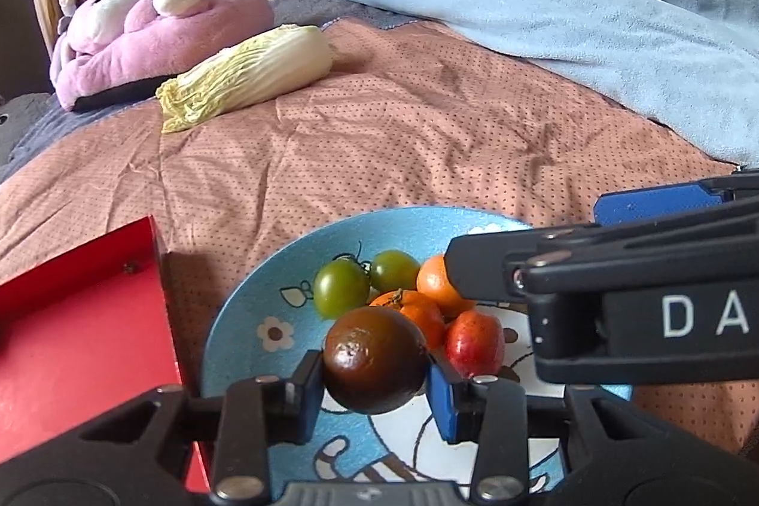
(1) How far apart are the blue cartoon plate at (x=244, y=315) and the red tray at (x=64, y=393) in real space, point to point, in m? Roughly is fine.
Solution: Around 0.13 m.
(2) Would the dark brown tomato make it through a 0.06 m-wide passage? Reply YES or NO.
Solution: YES
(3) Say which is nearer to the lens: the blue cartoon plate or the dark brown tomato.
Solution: Looks like the dark brown tomato.
